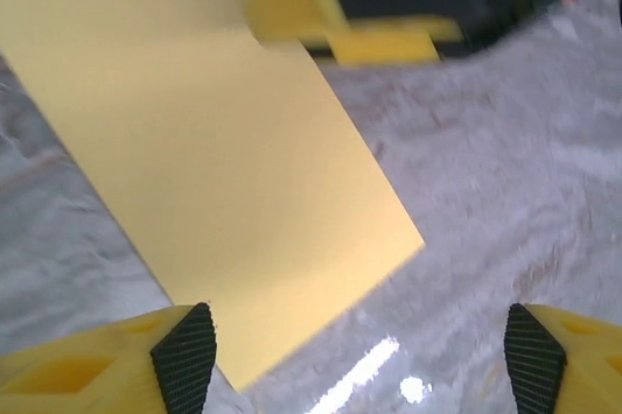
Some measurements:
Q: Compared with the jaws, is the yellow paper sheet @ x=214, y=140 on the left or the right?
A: left
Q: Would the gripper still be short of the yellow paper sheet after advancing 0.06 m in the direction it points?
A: Yes
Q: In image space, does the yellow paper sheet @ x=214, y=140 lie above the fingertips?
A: Yes
